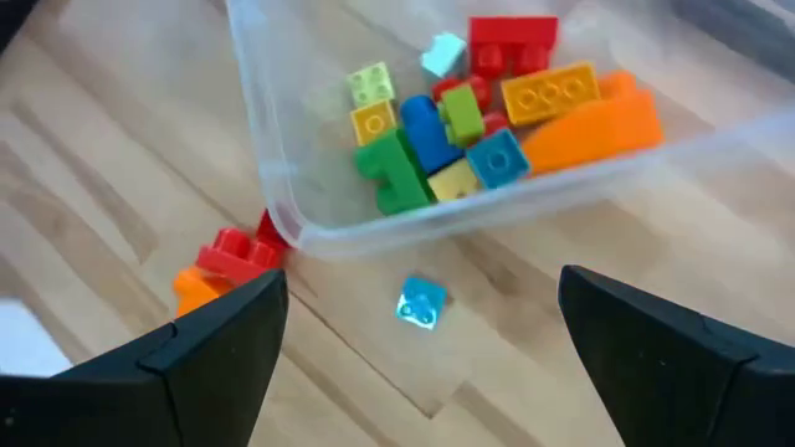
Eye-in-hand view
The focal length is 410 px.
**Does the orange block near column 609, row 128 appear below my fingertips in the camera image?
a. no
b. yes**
a.

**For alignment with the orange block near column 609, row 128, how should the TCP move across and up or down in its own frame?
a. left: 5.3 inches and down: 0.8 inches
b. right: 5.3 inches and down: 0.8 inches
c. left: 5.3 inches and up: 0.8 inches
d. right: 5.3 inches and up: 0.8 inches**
d.

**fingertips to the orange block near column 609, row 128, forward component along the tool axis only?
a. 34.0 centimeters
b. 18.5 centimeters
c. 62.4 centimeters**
b.

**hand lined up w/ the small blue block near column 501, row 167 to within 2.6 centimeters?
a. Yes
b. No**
b.

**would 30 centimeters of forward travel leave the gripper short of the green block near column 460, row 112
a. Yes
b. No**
b.

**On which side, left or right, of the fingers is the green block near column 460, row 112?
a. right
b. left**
a.

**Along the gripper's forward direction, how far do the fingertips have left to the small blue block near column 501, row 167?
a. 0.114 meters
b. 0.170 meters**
b.

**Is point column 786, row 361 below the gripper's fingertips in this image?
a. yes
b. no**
a.

